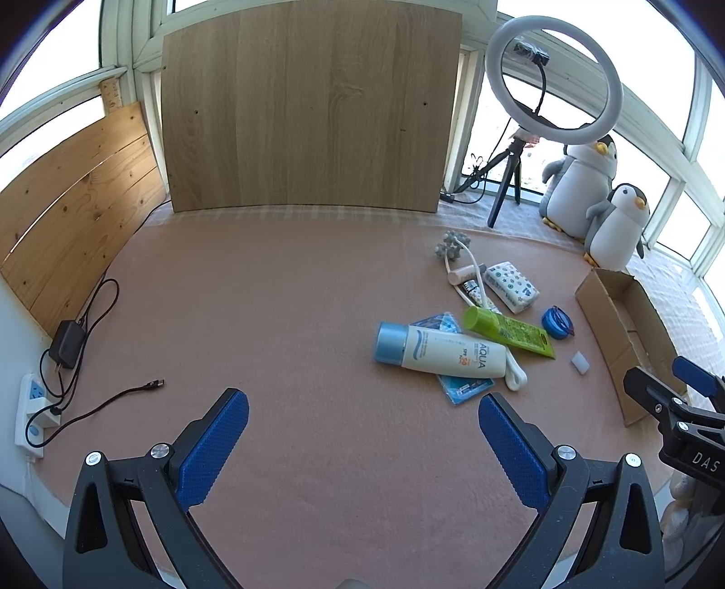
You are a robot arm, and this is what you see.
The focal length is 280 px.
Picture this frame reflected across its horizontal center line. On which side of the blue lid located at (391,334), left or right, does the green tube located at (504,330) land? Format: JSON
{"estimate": "right"}
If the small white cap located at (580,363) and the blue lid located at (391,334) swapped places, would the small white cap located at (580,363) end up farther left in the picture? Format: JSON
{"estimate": "yes"}
